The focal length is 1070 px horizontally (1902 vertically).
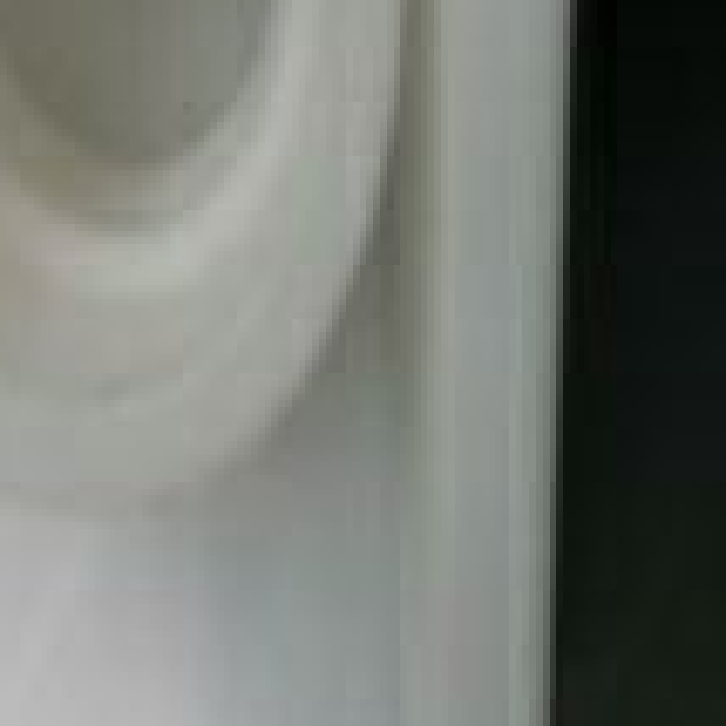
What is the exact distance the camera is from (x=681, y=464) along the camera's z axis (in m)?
0.10

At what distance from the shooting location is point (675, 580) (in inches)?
3.97

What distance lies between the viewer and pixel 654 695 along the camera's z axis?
10.3cm

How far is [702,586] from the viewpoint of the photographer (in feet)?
0.33

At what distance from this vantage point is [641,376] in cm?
9.7

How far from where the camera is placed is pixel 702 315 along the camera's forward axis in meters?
0.10

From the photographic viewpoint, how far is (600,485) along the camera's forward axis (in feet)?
0.32

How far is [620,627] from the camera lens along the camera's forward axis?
101 millimetres
